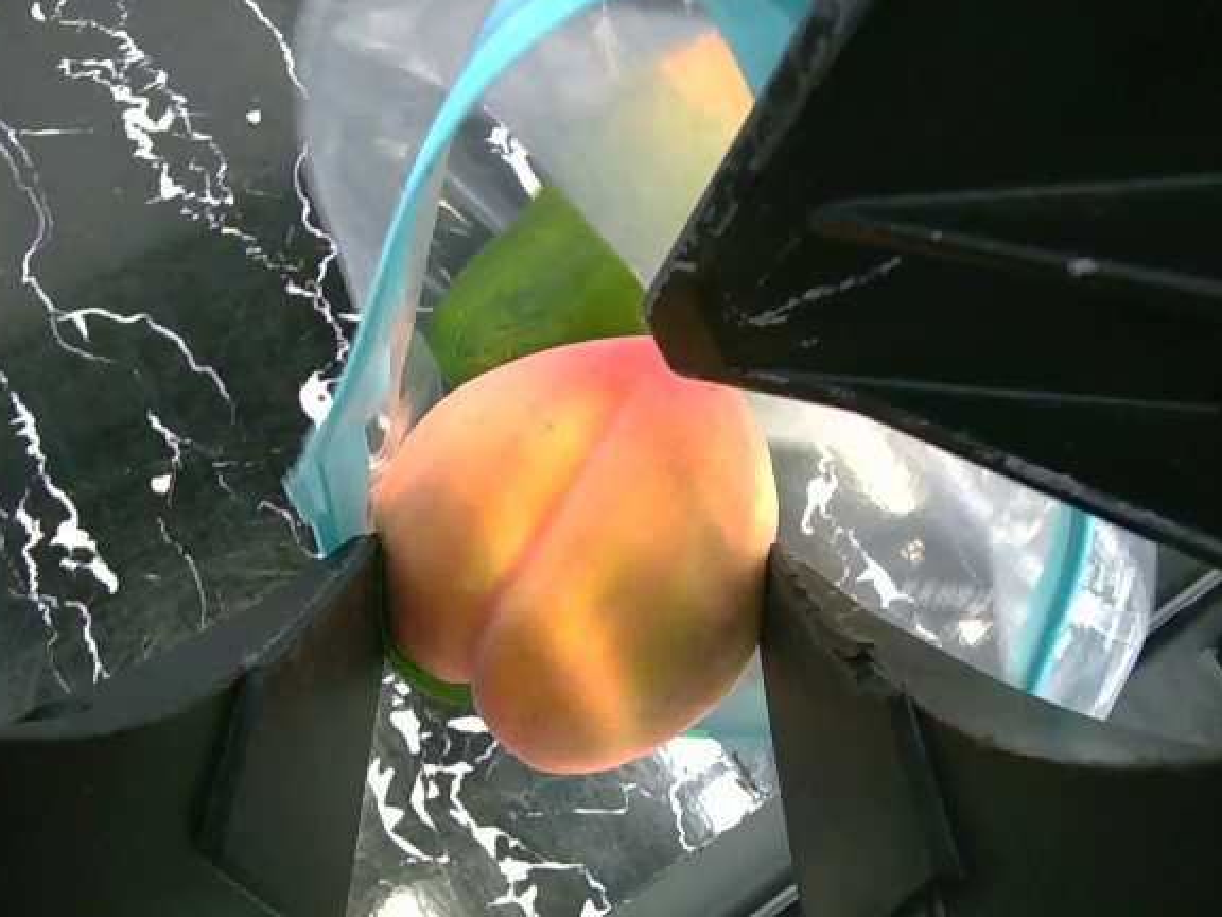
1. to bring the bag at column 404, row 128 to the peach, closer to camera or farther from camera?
closer
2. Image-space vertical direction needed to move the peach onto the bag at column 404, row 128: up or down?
up
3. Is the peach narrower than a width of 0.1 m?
yes
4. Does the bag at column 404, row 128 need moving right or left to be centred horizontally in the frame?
right
